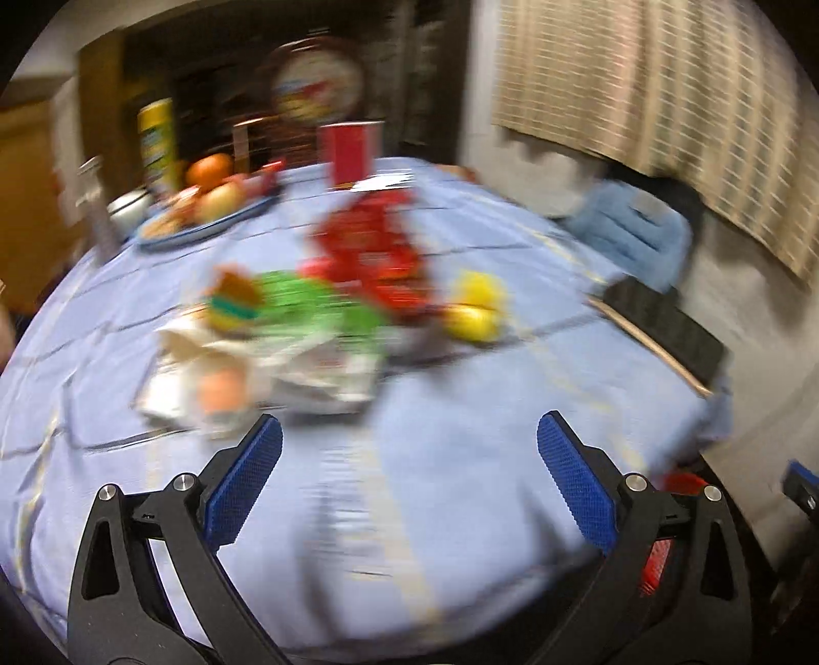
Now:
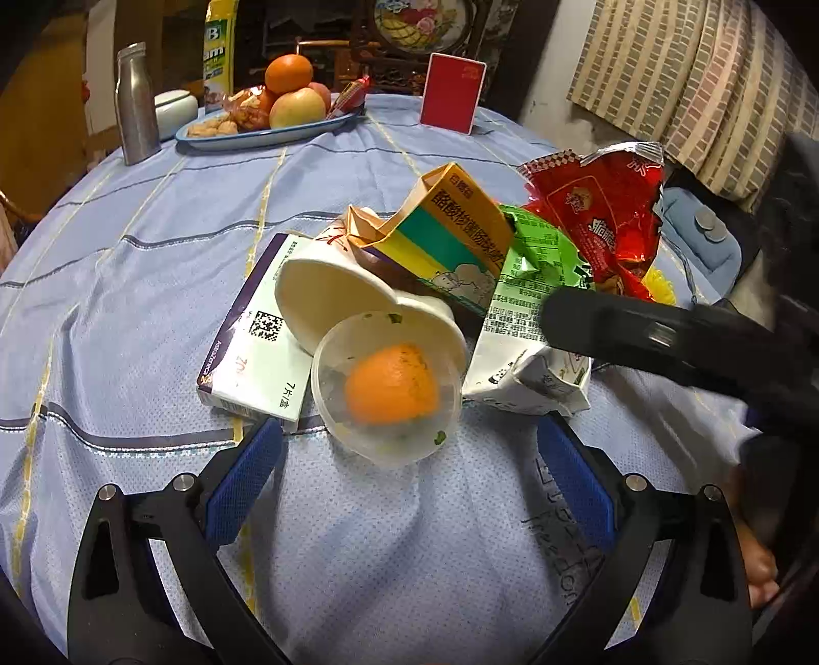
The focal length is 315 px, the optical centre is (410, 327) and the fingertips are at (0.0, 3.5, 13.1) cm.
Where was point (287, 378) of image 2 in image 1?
[178, 398]
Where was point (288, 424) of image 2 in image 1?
[180, 424]
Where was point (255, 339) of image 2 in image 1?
[164, 379]
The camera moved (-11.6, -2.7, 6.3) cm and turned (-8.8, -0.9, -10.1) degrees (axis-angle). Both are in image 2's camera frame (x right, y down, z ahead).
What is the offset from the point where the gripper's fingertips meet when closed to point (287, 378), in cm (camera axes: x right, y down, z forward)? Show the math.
Match in image 1: (178, 398)
Lens distortion: too large to triangulate
Depth by eye ≈ 11.6 cm
Right of the camera ≈ -4.8 cm
Down from the camera ≈ 2.0 cm
Offset = (right, down, depth) − fingertips = (-4.8, 2.0, 11.6) − (0.0, 3.5, 13.1) = (-4.8, -1.5, -1.5) cm
Between the fingers? maybe
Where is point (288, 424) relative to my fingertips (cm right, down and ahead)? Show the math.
Match in image 1: (180, 424)
Lens distortion: too large to triangulate
Depth by eye ≈ 11.2 cm
Right of the camera ≈ -4.7 cm
Down from the camera ≈ 3.8 cm
Offset = (right, down, depth) − fingertips = (-4.7, 3.8, 11.2) − (0.0, 3.5, 13.1) = (-4.7, 0.3, -1.9) cm
Between the fingers? maybe
